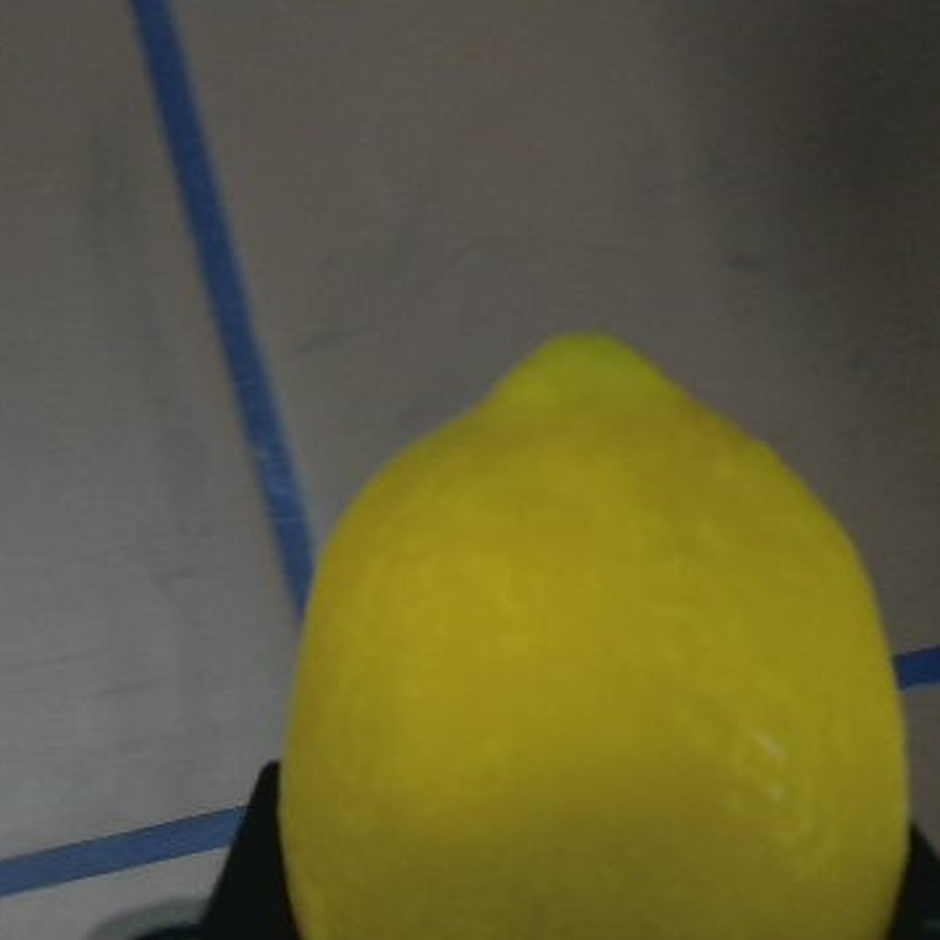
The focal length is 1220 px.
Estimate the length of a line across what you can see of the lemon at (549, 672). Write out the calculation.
Physical size ≈ 5.6 cm
Opposite edges: (298, 672), (891, 672)
Size in the image = 891 - 298 = 593 px
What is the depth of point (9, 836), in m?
0.33
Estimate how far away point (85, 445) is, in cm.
31.4
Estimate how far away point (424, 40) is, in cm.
30.3
